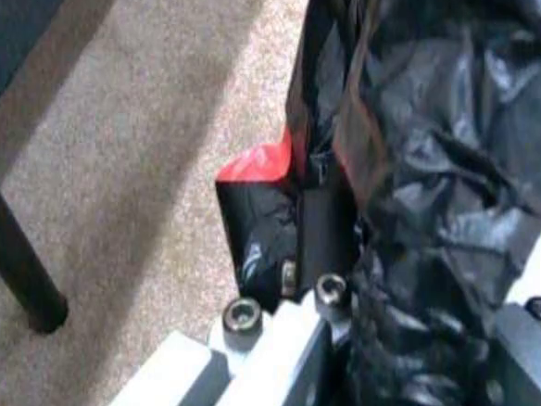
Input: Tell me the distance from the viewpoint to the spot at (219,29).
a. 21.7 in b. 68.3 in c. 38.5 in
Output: a.
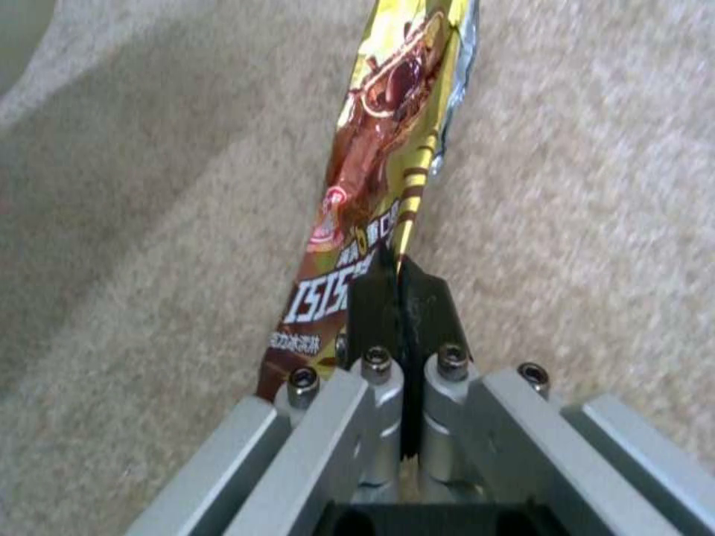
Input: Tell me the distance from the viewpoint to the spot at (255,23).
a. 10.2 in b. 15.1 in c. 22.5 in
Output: a.
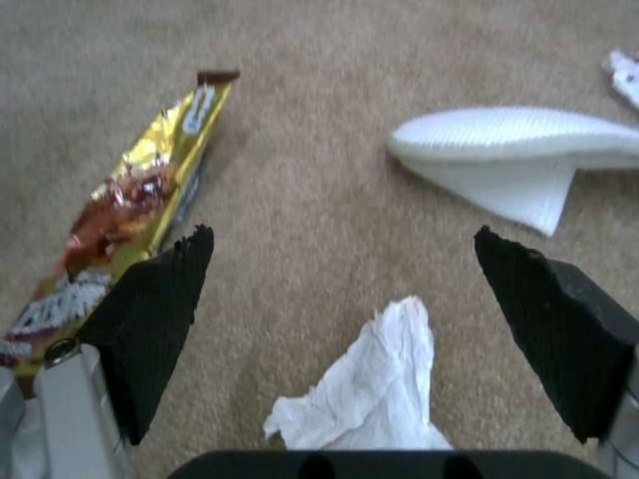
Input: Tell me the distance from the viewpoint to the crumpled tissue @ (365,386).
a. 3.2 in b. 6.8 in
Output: b.
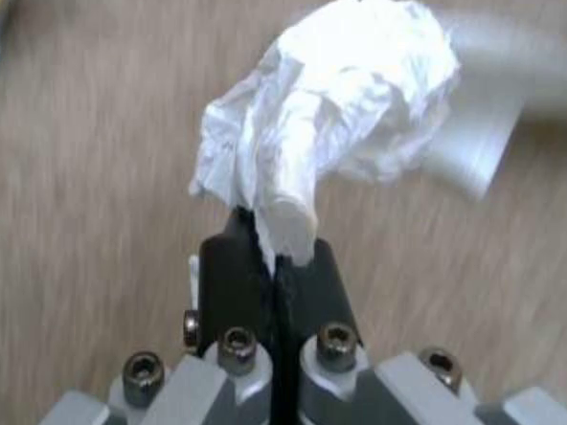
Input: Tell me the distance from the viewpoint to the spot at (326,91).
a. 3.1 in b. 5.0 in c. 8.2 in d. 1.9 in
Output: b.
